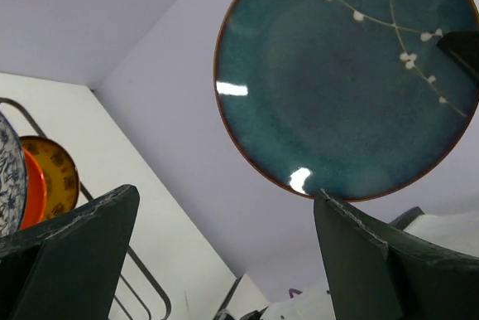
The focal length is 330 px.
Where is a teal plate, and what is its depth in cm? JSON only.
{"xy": [342, 98], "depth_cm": 27.3}
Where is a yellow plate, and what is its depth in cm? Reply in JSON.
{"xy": [63, 182], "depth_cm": 46.5}
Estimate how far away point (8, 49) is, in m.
0.653
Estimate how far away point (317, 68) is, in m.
0.271
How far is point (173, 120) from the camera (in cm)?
93.9
